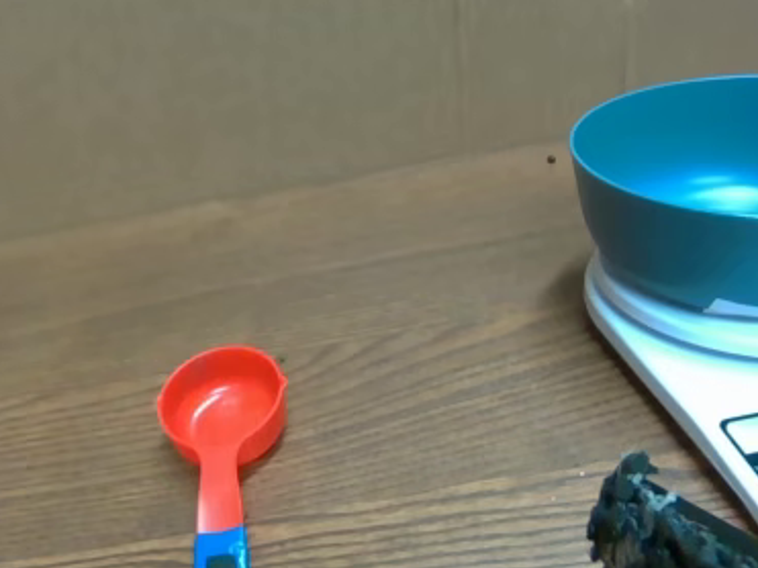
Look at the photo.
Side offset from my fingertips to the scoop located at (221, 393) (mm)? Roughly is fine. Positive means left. +37
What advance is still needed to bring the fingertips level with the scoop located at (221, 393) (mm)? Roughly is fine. 220
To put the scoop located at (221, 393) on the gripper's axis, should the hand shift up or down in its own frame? down
